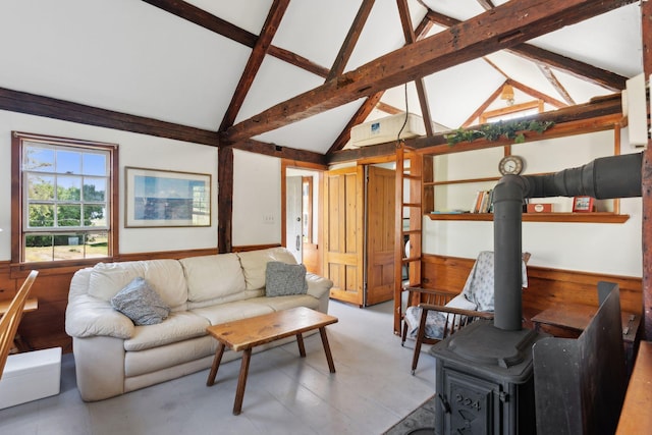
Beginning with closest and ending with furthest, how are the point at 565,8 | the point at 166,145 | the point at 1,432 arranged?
the point at 565,8, the point at 1,432, the point at 166,145

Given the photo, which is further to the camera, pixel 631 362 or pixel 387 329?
pixel 387 329

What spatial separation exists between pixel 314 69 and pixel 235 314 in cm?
286

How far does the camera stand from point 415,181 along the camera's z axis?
4047 mm

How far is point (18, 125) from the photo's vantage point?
282cm

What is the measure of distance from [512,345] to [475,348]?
0.64 feet

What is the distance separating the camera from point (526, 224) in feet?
10.9

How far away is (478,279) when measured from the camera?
325 centimetres

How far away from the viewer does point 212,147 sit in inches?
161

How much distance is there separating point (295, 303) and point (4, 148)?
290 cm

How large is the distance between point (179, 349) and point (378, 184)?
11.5 feet

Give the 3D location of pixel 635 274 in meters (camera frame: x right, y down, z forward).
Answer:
(2.60, 0.48, 2.78)

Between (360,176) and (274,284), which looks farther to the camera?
(360,176)

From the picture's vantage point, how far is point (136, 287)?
2.81 m

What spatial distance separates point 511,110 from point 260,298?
4401mm

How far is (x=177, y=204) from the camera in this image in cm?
377

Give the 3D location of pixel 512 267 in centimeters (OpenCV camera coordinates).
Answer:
(106, 28, 187)

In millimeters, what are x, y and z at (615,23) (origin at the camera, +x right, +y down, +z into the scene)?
(1907, -1274, 2176)

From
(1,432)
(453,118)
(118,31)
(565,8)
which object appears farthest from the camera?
(453,118)

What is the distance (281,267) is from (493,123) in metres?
2.73

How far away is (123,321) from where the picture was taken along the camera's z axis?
2.46 m

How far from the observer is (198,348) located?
9.07 feet

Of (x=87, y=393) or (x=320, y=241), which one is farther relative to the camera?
(x=320, y=241)
